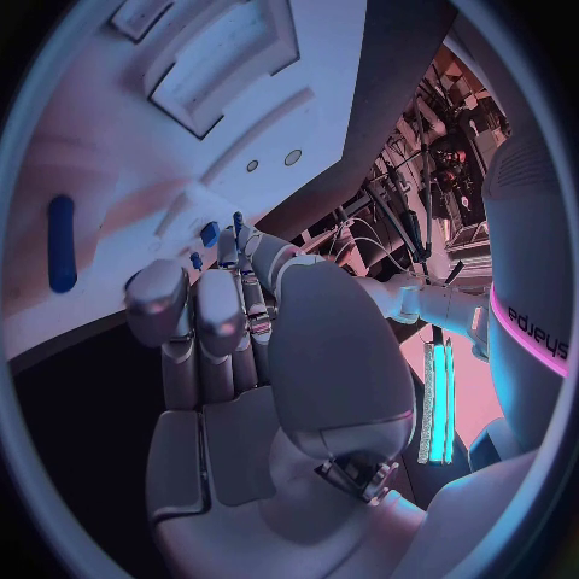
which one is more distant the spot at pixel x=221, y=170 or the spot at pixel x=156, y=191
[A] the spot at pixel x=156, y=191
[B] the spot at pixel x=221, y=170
[B]

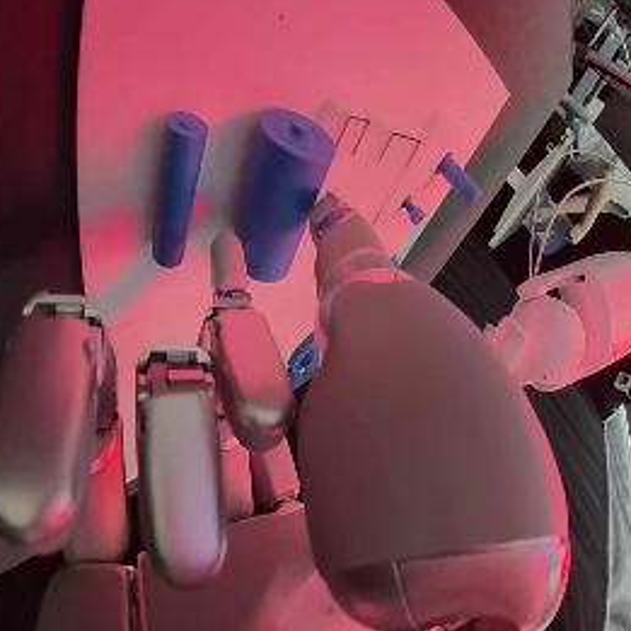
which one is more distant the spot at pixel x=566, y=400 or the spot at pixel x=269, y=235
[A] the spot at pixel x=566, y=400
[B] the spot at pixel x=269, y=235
[A]

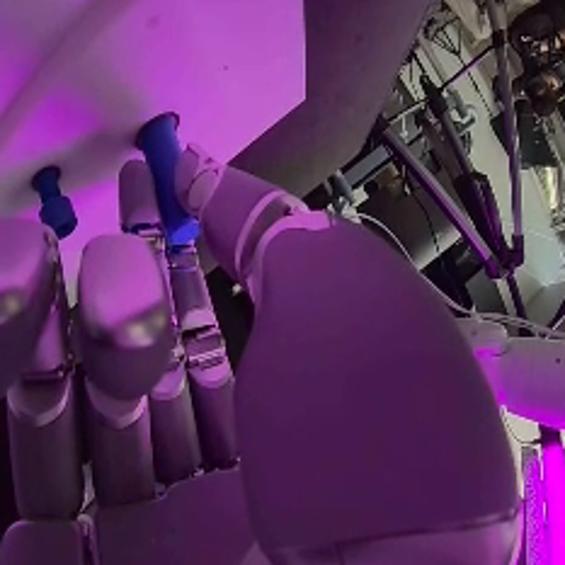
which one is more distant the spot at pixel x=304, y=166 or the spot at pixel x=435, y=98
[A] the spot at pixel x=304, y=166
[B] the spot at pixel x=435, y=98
[B]

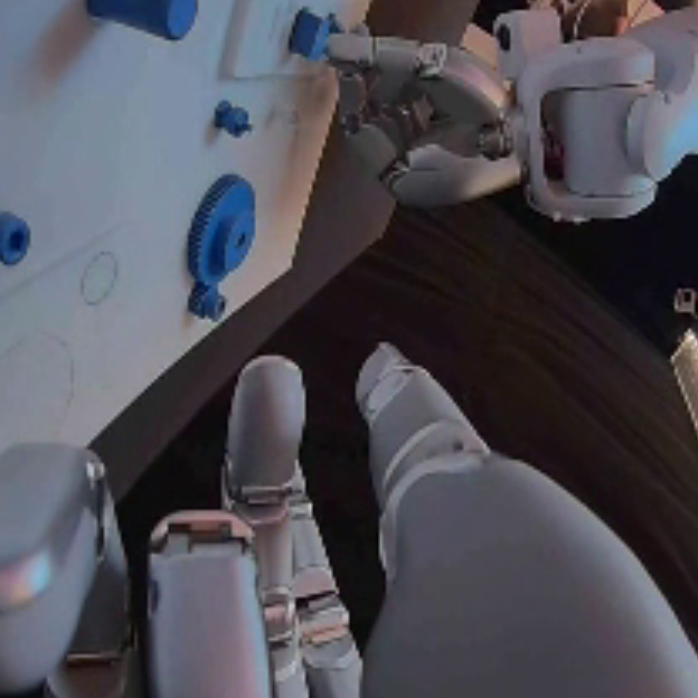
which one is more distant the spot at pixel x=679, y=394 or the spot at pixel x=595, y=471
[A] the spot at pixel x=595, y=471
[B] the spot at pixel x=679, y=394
[B]

